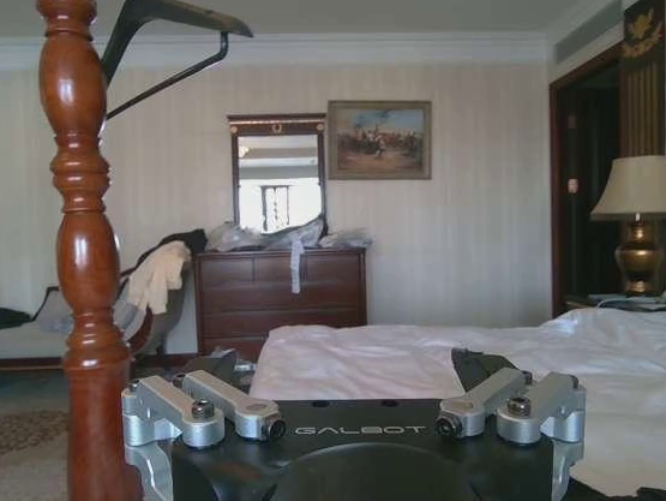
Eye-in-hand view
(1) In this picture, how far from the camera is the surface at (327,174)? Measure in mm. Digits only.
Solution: 3722
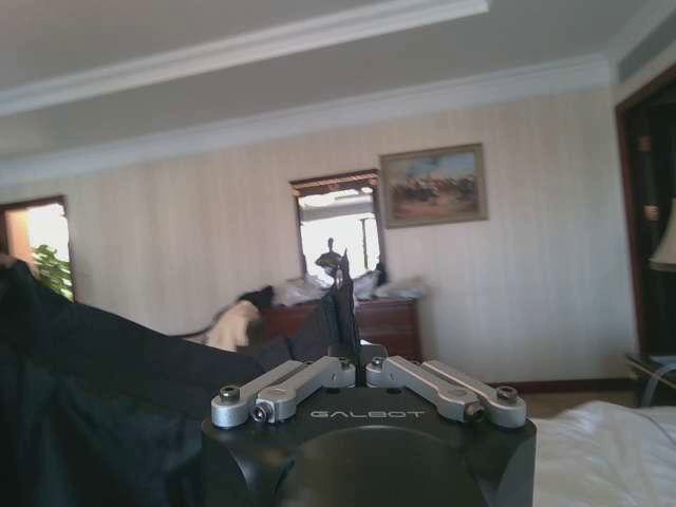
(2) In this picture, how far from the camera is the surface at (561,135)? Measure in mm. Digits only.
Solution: 3179
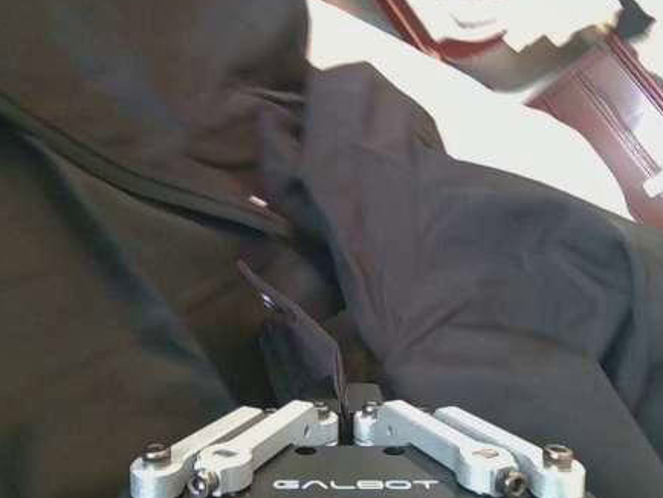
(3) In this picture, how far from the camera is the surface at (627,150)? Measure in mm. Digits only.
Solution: 2765
